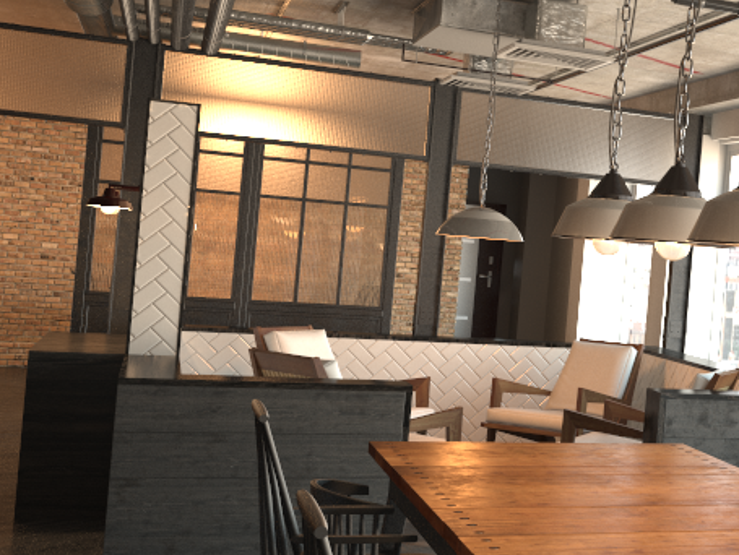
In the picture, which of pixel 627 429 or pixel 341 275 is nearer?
pixel 627 429

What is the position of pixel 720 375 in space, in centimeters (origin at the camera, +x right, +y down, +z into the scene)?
(181, 55, 745)

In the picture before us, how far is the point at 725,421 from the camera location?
7.04 meters

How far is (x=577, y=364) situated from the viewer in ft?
32.1

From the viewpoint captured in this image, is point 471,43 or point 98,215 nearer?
point 471,43

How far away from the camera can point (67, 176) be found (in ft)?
50.8

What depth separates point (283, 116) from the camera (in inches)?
430

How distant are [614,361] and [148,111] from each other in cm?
344

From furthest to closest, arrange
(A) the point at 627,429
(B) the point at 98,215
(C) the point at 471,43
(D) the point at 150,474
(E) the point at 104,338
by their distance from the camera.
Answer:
1. (B) the point at 98,215
2. (C) the point at 471,43
3. (E) the point at 104,338
4. (A) the point at 627,429
5. (D) the point at 150,474

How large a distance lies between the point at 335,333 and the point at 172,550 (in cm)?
365

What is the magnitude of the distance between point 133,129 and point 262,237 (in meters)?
1.55

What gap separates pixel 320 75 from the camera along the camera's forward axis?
35.9 feet

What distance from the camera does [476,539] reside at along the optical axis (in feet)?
11.5

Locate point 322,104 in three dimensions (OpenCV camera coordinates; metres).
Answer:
(-0.31, -1.27, 10.95)

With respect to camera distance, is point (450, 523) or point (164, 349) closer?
point (450, 523)

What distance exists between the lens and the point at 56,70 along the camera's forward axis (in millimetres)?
10758

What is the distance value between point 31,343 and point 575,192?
5.63m

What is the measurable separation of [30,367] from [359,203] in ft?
15.1

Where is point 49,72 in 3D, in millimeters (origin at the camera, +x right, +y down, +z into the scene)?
(-1957, -1377, 10753)

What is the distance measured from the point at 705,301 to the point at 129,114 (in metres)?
4.72

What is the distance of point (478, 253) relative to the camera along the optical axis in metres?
18.5

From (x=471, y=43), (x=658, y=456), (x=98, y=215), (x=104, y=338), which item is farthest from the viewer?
(x=98, y=215)

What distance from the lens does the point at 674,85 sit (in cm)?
1224
